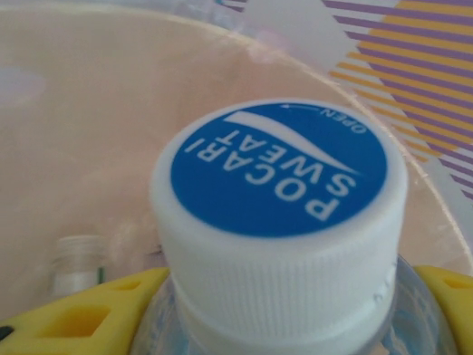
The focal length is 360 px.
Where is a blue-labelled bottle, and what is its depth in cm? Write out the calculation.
Position in the image: (278, 196)
Edge pixels: (159, 234), (400, 234)
Span in the image = 400 − 159 = 241 px
Real span ≈ 4.0 cm
Distance = focal length × real span ÷ span in the image = 360 × 4.0 ÷ 241 = 6.0 cm
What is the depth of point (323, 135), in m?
0.07
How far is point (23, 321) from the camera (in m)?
0.07
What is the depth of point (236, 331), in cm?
5.8
